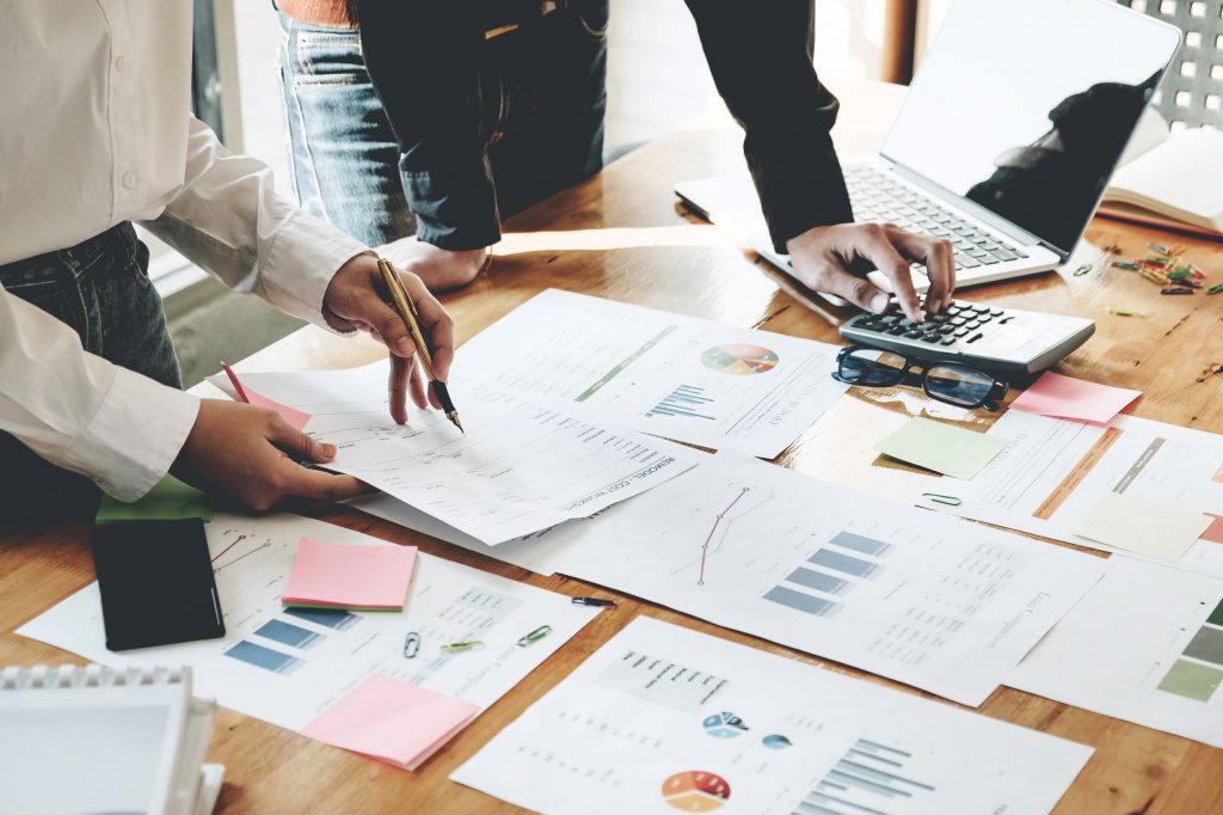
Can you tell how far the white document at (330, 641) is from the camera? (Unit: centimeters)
Approximately 113.2 cm.

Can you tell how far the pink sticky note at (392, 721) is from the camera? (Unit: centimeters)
Approximately 107.6 cm.

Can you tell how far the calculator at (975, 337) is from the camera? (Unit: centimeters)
Approximately 141.9 cm.

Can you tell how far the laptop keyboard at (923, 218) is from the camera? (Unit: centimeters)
Approximately 162.3 cm.

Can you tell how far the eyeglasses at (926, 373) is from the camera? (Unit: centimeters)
Approximately 139.5 cm.

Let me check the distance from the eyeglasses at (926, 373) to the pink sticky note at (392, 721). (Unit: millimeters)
Estimated: 506 mm.

